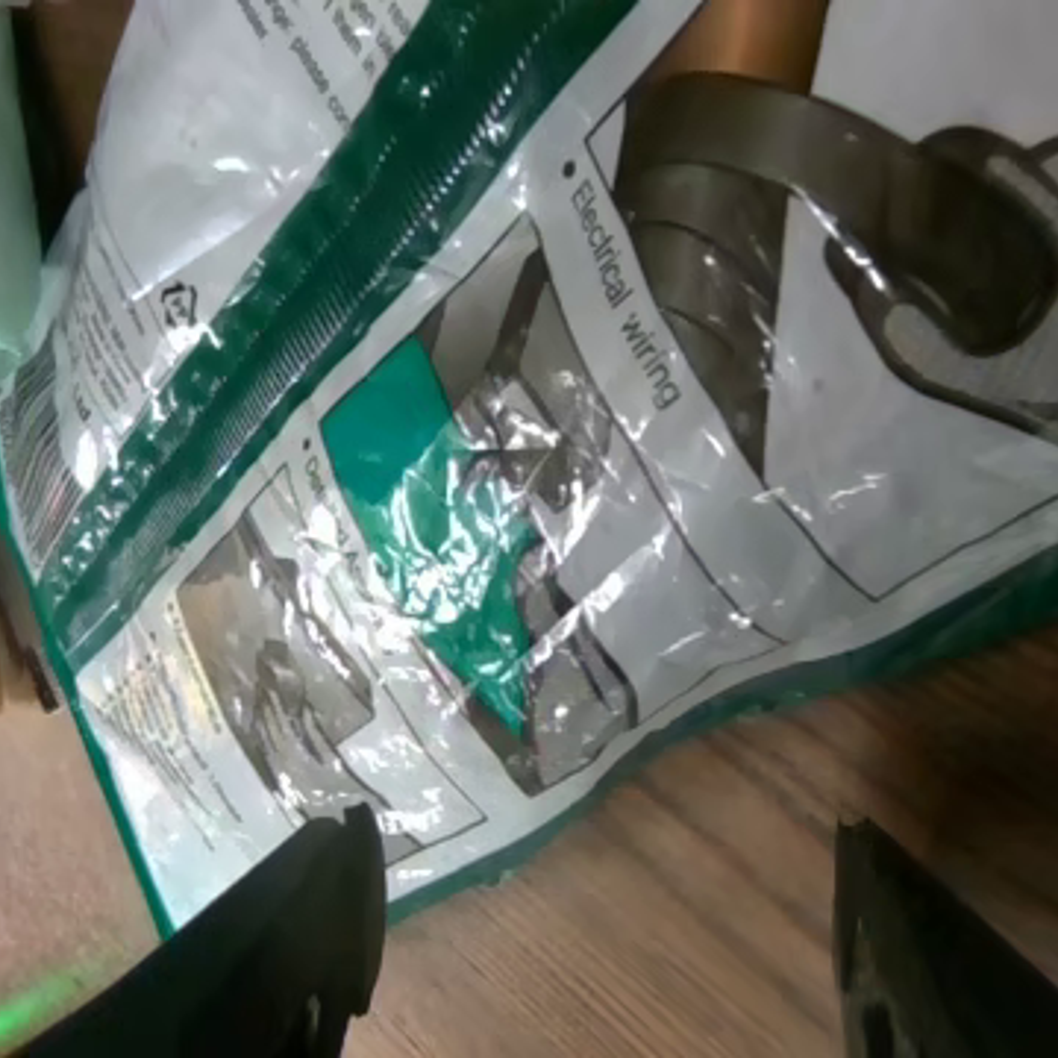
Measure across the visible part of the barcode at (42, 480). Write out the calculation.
Physical size ~ 3.2 cm
Edge pixels: (24, 367), (53, 544)
Size in the image = sqrt((53 - 24)**2 + (544 - 367)**2) = 179 px
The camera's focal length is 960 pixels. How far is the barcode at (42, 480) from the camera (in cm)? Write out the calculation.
Distance from the camera = focal length * physical size / size in the image = 960 * 3.2 / 179 = 17.2 cm
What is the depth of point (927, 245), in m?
0.069
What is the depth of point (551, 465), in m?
0.093
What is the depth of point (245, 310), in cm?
12.2
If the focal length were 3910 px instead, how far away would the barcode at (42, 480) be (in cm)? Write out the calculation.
Distance from the camera = focal length * physical size / size in the image = 3910 * 3.2 / 179 = 69.9 cm
